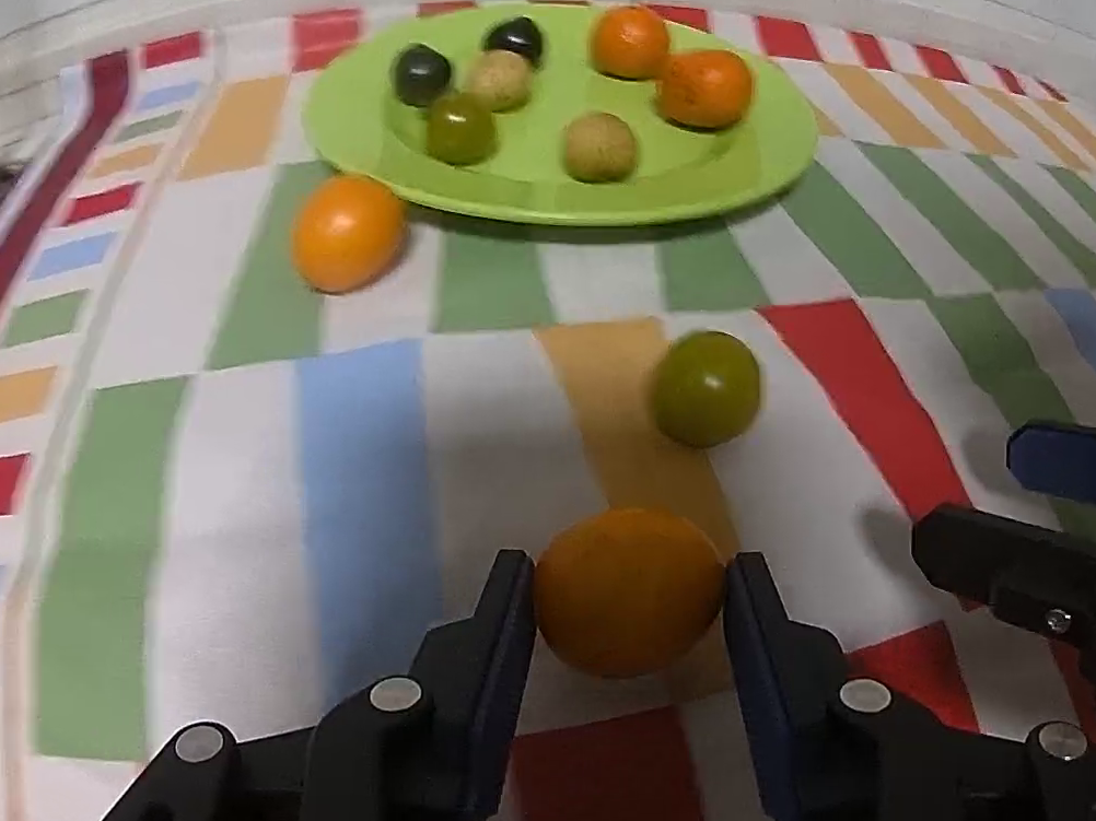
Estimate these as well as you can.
**How does the orange fruit located at x=629, y=589 compare with the green plate located at x=747, y=171 in distance from the camera? Answer farther or closer.**
closer

**In which direction, left or right, would the green plate located at x=747, y=171 need to slide to be horizontally centred in this wrist-camera image?**
left

**Is the green fruit located at x=706, y=387 narrow enough relative to a 5 cm gripper opening? Yes or no?**
yes

**In the displayed image, does the green fruit located at x=706, y=387 lie down or up relative to the green plate located at x=747, y=171?**
down

**Quick one: is the green fruit located at x=706, y=387 closer to the lens than the orange fruit located at x=629, y=589, or farther?**
farther

**If someone slid the orange fruit located at x=629, y=589 over to the green fruit located at x=706, y=387, would it travel up or down in the frame?**
up

